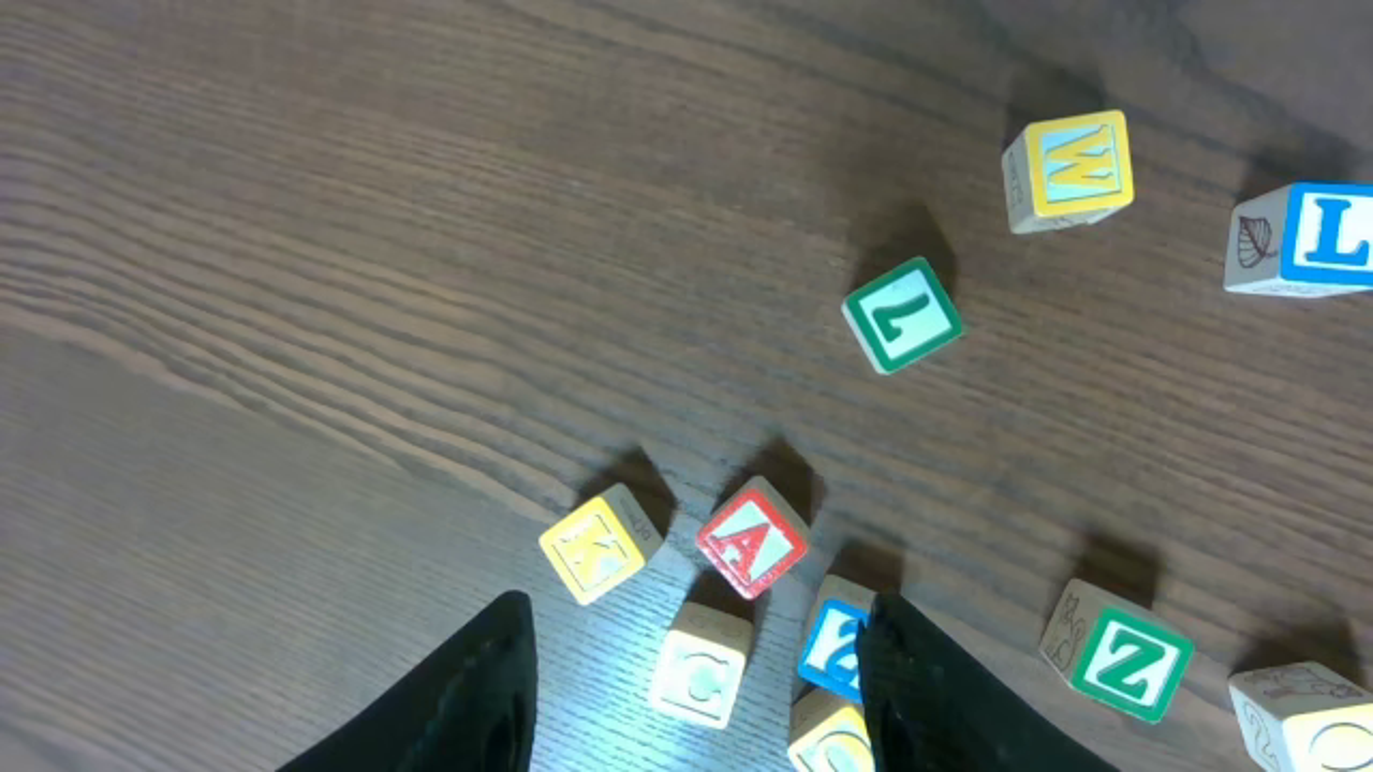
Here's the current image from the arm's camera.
Which half of a mirrored copy of this photo contains the block @ (x=1112, y=650), right or left? Left.
Splitting the photo down the middle, which half would be wrong to throw away if the block @ (x=1112, y=650) is needed, left or right? Right.
